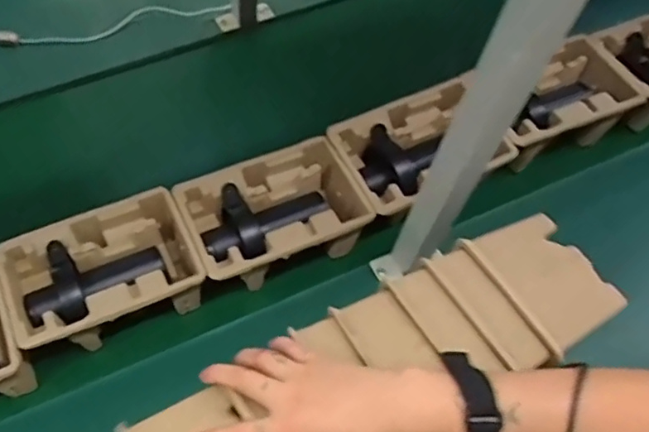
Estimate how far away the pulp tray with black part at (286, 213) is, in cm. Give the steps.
Edge pixels: (196, 247), (358, 182)
Physical span ≈ 23.8 cm
Apparent span = √((358 − 196)² + (247 − 182)²) = 175 px
Focal length ≈ 570 px
Distance from the camera = focal length × physical span / apparent span = 570 × 23.8 / 175 = 77.5 cm
